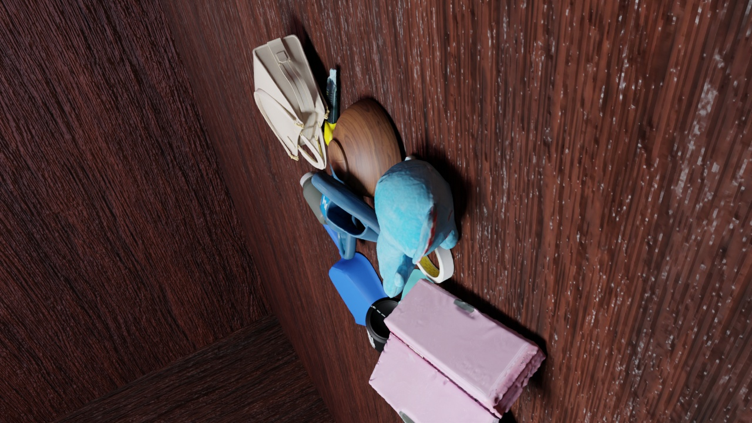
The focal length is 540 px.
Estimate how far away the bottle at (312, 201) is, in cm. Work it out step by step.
Edges: (307, 172), (321, 224)
Real size ≈ 10.7 cm
Size in pixels = sqrt((321 - 307)^2 + (224 - 172)^2) = 54 px
Depth = focal length * real size / size in pixels = 540 * 10.7 / 54 = 107.0 cm
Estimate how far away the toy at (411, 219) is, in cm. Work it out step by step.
Edges: (383, 174), (401, 292)
Real size ≈ 14.7 cm
Size in pixels = sqrt((401 - 383)^2 + (292 - 174)^2) = 119 px
Depth = focal length * real size / size in pixels = 540 * 14.7 / 119 = 66.7 cm
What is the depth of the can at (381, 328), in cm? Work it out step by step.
Edges: (391, 298), (377, 351)
Real size ≈ 9.8 cm
Size in pixels = sqrt((391 - 377)^2 + (351 - 298)^2) = 55 px
Depth = focal length * real size / size in pixels = 540 * 9.8 / 55 = 96.2 cm
